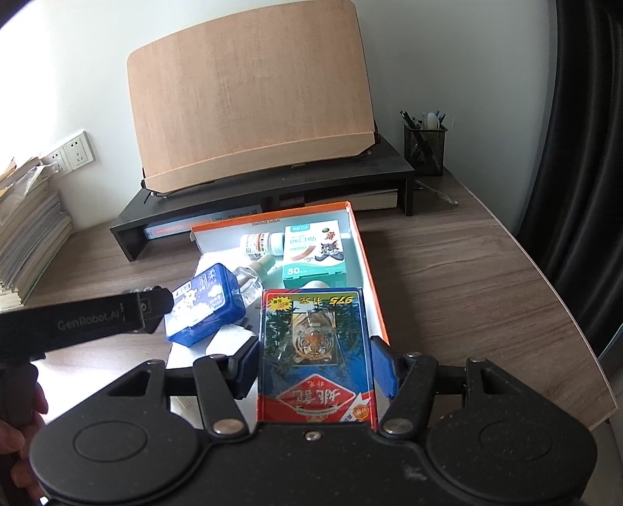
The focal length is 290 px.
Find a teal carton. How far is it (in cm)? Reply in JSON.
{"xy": [312, 248], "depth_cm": 33.8}
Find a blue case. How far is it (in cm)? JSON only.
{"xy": [208, 303], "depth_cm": 27.3}
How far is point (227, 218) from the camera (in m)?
0.471
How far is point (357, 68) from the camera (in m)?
0.355
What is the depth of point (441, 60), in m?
0.428
